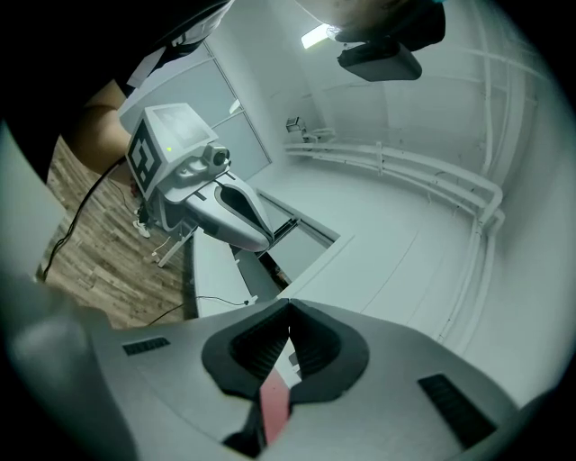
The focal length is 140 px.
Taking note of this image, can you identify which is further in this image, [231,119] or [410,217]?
[231,119]

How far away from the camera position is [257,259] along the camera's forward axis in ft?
4.404

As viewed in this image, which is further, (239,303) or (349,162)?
(349,162)

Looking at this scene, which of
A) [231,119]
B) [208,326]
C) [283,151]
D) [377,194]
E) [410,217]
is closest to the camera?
[208,326]

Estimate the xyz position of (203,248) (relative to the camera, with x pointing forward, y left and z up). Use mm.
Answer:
(1021, 721, -162)

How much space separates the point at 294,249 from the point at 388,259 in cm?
95.7

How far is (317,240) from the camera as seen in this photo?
151.3 cm

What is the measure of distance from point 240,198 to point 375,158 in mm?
1894

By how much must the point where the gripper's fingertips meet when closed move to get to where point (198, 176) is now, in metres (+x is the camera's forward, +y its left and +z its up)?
(0.009, 0.084, 0.105)

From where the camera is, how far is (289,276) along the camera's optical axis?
1363 millimetres

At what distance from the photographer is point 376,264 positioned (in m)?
0.975

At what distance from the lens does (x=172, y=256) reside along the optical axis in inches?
62.51

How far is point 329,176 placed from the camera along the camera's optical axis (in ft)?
6.385

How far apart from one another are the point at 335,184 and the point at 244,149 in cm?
175.4

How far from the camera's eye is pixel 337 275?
3.439 feet

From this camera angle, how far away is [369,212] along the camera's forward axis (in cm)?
129.7

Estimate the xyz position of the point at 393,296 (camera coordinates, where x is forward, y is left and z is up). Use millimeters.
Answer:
(782, -741, -482)

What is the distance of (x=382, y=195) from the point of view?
1.358 meters

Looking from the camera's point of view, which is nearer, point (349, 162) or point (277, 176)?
point (349, 162)

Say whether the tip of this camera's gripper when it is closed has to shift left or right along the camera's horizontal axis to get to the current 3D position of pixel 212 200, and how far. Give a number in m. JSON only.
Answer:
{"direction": "left", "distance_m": 0.071}

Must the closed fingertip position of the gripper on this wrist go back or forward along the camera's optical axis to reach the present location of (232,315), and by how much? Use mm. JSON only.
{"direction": "back", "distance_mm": 33}

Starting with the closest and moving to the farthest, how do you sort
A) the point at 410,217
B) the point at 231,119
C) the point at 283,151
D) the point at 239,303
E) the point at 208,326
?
the point at 208,326, the point at 239,303, the point at 410,217, the point at 231,119, the point at 283,151

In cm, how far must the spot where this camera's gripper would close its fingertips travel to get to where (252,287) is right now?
119.2

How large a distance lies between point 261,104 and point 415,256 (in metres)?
3.139

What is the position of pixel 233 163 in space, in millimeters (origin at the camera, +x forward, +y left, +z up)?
(2259, 1044, 1216)

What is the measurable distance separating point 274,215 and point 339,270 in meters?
1.293

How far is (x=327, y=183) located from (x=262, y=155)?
4.667ft
